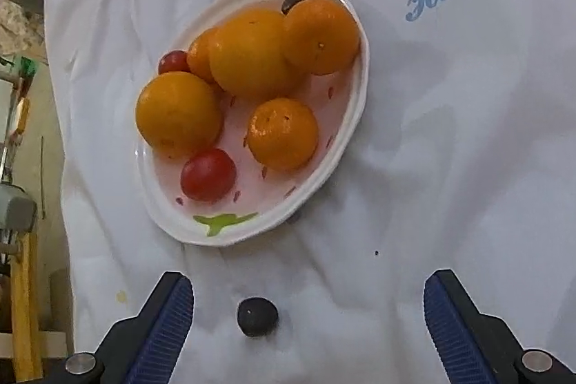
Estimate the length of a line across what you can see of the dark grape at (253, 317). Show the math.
Actual size ≈ 2.5 cm
Edges: (236, 317), (279, 317)
Apparent size = 279 - 236 = 43 px
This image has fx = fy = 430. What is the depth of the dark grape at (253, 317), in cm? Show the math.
Distance = focal length * actual size / apparent size = 430 * 2.5 / 43 = 25.0 cm
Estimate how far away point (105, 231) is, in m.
0.320
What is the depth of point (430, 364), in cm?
16.9
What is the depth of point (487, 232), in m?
0.179
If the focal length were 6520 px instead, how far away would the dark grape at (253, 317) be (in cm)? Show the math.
Distance = focal length * actual size / apparent size = 6520 * 2.5 / 43 = 379.1 cm
